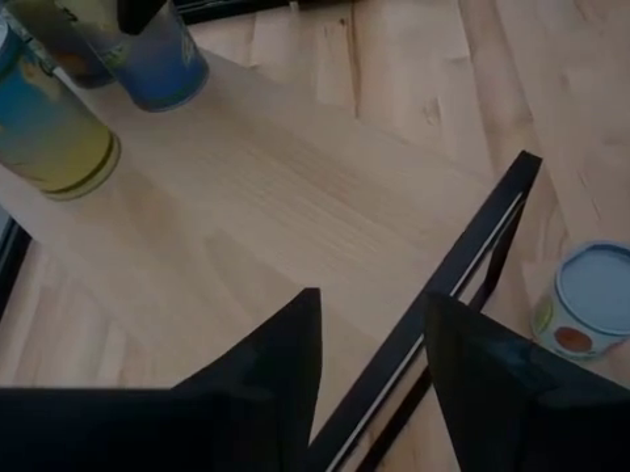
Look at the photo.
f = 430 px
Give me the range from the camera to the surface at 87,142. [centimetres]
29.8 centimetres
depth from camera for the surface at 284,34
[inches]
22.9 inches
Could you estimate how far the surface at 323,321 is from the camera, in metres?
0.214 metres
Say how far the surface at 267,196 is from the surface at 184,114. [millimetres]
111 millimetres
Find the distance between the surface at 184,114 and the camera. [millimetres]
324 millimetres
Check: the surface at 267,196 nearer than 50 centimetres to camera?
Yep
